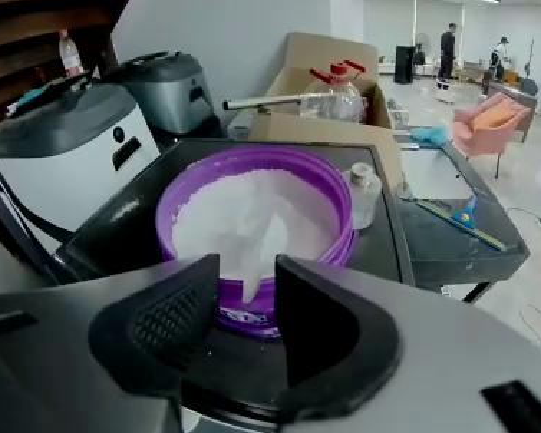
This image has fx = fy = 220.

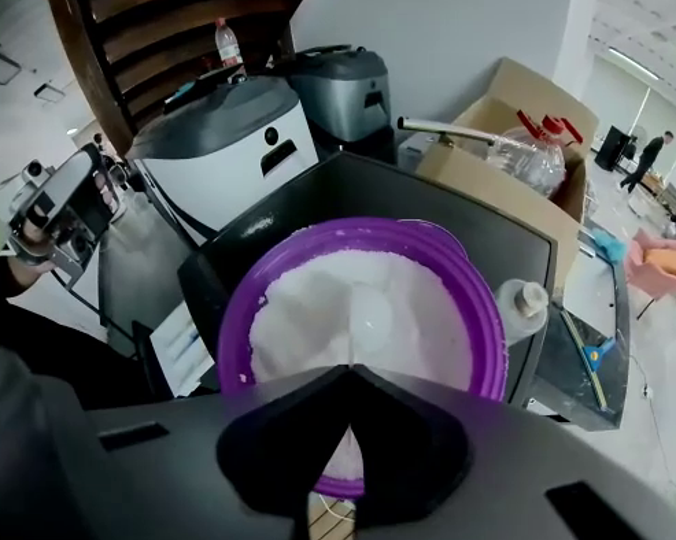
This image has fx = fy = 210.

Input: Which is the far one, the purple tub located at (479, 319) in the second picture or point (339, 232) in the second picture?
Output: point (339, 232) in the second picture
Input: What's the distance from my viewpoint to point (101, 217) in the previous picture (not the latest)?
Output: about 388 millimeters
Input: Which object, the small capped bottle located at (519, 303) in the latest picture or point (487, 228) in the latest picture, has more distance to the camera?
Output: point (487, 228) in the latest picture
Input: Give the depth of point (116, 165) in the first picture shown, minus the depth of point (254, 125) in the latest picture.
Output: 91 millimeters
